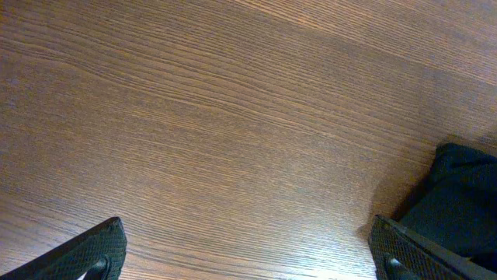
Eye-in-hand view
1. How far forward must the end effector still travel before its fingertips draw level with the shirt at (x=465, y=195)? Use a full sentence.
Ignoring sideways offset, the shirt at (x=465, y=195) is ahead of the fingertips along the approach axis by 15.0 cm.
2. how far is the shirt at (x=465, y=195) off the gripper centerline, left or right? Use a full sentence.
The left/right gap between the gripper fingers and the shirt at (x=465, y=195) measures 24.0 cm right.
